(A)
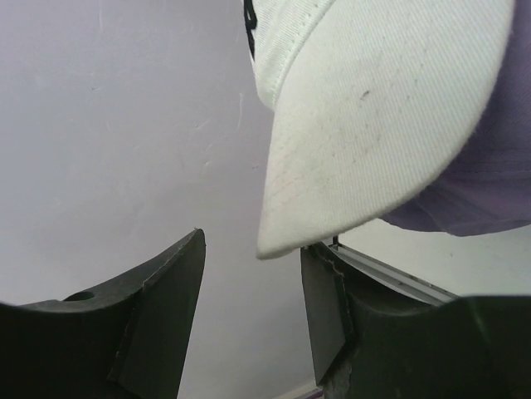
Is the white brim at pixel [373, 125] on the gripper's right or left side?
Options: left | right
right

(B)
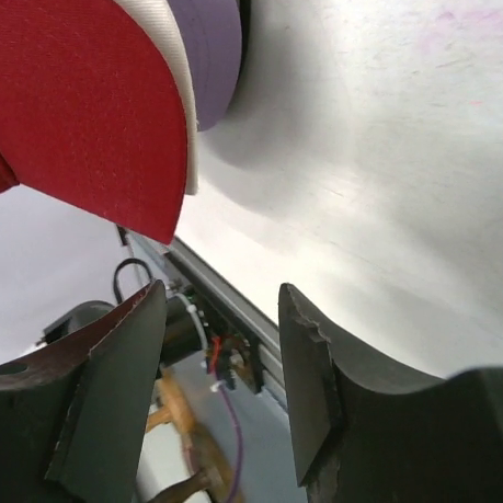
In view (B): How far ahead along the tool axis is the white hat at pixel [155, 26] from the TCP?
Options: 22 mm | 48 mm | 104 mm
48 mm

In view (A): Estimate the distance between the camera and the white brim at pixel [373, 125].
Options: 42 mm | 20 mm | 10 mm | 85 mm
85 mm

